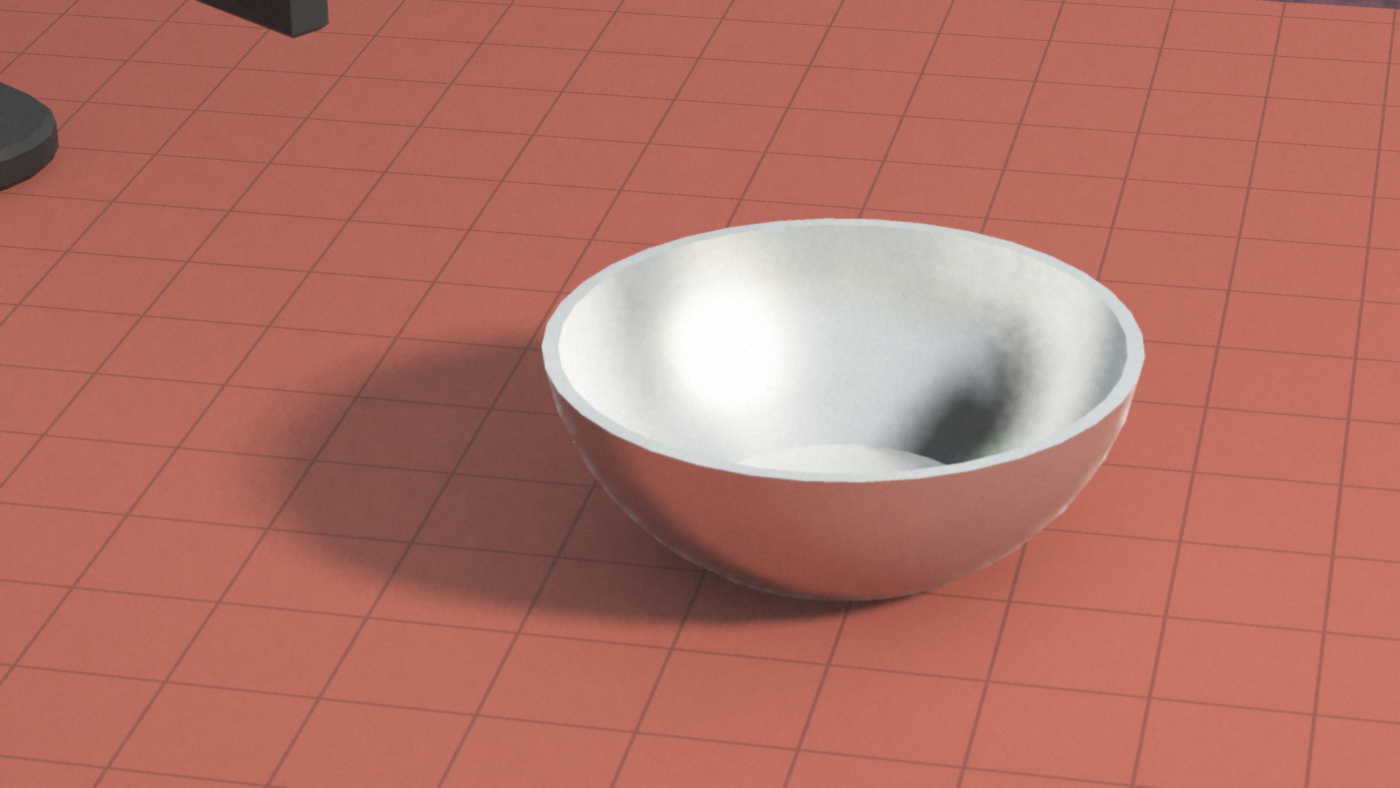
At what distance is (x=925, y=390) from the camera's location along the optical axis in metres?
0.675

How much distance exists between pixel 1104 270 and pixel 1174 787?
20.2 cm

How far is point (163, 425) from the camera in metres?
0.694

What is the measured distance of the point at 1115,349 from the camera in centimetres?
63.8

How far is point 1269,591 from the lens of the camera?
2.069 feet

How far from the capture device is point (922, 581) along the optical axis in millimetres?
611

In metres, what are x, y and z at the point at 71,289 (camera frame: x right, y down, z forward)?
(-0.135, -0.022, 0.751)

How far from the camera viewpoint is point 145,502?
66.5 centimetres

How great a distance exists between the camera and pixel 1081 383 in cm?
64.9

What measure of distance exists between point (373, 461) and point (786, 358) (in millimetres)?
82

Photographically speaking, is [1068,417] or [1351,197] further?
[1351,197]

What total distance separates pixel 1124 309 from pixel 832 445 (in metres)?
0.066

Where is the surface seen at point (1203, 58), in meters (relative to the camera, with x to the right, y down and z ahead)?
(0.124, -0.083, 0.865)

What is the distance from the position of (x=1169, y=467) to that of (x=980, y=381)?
4.0 centimetres

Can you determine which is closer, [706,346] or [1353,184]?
[706,346]

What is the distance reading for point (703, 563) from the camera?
61.7cm

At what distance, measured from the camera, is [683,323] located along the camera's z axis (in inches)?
26.44

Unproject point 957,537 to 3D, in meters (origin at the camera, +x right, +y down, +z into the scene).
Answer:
(0.044, 0.024, 0.598)

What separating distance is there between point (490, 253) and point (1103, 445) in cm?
19.7

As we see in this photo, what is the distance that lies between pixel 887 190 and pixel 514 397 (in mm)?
130

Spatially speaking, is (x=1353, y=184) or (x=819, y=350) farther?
(x=1353, y=184)
